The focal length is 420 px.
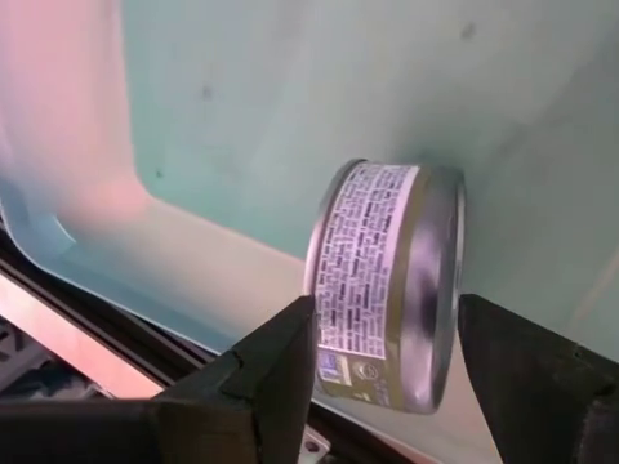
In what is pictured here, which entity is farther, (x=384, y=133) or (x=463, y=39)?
(x=384, y=133)

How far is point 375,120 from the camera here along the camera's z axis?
0.167m

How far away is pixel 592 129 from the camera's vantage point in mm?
133

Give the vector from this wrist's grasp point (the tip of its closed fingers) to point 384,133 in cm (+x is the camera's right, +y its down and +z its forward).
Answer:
(1.0, -6.0, 6.0)

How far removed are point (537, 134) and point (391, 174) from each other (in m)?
0.065

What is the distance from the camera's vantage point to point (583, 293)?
0.161 m

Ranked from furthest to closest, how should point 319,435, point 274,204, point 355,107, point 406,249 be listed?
point 319,435 → point 274,204 → point 355,107 → point 406,249

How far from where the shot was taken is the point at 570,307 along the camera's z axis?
0.547 feet

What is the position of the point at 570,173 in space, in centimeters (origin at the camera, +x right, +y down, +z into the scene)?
(9.5, -2.1, 14.3)

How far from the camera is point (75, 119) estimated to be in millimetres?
237

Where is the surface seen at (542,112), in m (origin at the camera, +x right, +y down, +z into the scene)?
(0.081, -0.042, 0.138)

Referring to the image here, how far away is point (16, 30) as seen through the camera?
0.747 ft

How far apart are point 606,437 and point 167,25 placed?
0.206 meters

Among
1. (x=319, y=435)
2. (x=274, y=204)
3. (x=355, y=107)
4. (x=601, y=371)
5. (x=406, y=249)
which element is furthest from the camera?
(x=319, y=435)

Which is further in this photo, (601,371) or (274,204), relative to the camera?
(274,204)

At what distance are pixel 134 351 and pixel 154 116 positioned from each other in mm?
173

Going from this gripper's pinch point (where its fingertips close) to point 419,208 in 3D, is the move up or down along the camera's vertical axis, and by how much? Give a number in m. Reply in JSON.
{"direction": "up", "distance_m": 0.027}

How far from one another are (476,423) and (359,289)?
0.170m

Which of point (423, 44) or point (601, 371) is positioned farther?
point (423, 44)

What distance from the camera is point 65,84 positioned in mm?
229

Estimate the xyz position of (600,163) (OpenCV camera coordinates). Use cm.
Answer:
(10.2, -2.4, 13.7)

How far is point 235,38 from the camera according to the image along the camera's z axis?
0.176 meters

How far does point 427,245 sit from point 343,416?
0.194 meters

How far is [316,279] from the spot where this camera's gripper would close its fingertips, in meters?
0.020

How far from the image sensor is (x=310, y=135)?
0.183 metres

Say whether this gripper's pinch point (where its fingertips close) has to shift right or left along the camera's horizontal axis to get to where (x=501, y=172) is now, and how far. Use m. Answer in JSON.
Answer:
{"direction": "right", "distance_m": 0.053}

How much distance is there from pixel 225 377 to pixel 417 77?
0.128 m
